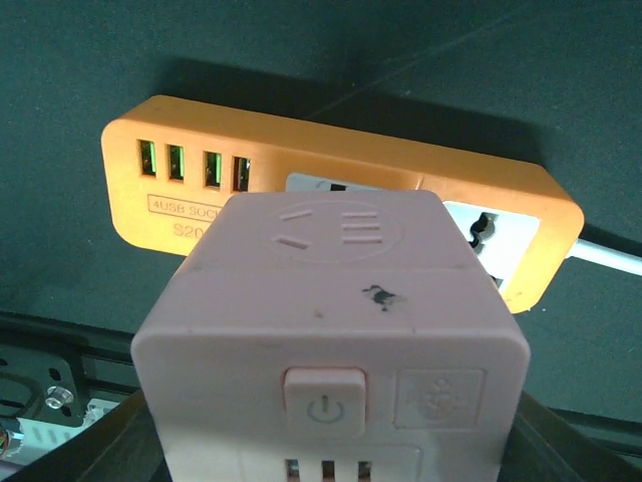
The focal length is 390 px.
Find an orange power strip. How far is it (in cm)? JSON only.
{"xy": [179, 155], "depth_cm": 13.0}
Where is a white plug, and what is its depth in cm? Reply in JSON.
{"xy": [333, 338], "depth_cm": 6.5}
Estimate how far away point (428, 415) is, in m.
0.071
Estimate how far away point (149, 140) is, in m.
0.124
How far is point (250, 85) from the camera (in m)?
0.142
